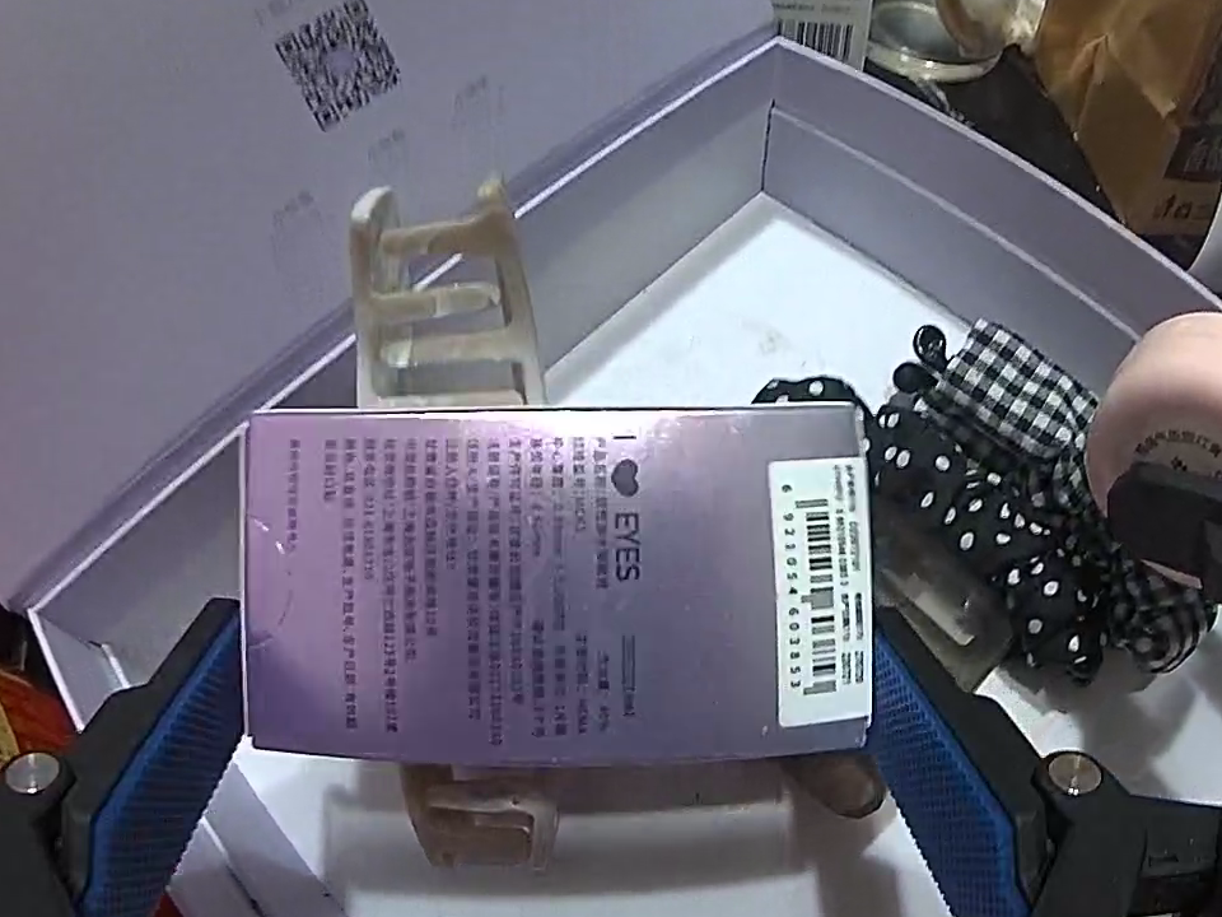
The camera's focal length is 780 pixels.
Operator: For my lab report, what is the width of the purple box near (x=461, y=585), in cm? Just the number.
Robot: 4.9
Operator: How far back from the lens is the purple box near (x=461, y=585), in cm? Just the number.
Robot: 10.3
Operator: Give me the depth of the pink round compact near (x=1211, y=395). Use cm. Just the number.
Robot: 9.0
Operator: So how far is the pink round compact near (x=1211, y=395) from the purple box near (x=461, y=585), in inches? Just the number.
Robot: 4.7
